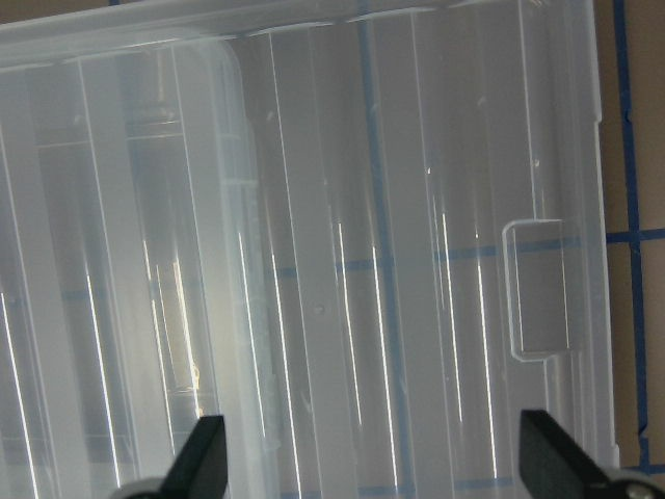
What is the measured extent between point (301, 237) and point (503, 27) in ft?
0.901

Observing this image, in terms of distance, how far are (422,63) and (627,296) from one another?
11.87 inches

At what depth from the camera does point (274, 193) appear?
47.9 cm

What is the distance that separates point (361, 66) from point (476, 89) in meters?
0.112

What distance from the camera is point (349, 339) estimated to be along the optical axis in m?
0.490

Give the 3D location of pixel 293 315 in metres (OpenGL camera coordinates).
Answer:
(-0.041, -0.066, -0.491)

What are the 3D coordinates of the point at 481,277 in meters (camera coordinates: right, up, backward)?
(0.146, -0.026, -0.477)

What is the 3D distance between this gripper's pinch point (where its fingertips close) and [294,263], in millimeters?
332

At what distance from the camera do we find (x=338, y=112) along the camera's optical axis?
46.7 cm

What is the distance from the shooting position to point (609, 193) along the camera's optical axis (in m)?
0.462

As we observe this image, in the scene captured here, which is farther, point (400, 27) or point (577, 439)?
point (577, 439)

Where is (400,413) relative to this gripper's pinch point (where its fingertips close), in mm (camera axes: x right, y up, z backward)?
(56, -109, -336)

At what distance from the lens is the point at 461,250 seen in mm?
475

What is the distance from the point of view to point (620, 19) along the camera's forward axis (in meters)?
0.445

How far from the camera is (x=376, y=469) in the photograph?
50.4 cm

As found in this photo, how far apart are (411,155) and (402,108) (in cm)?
4.5

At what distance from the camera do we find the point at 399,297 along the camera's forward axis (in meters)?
0.483

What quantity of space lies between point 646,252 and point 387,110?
0.939ft

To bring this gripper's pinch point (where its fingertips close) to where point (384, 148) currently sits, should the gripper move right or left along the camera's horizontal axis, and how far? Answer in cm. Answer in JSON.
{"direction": "right", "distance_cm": 3.7}

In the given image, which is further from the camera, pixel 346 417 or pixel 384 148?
pixel 346 417

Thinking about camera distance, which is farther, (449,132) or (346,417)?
(346,417)

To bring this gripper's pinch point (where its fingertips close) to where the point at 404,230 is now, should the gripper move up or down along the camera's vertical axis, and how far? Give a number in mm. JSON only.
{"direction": "up", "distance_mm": 78}

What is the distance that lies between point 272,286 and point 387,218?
133 mm

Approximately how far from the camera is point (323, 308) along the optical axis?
48.8cm

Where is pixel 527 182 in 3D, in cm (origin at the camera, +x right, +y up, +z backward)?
(18.6, 6.6, -46.5)
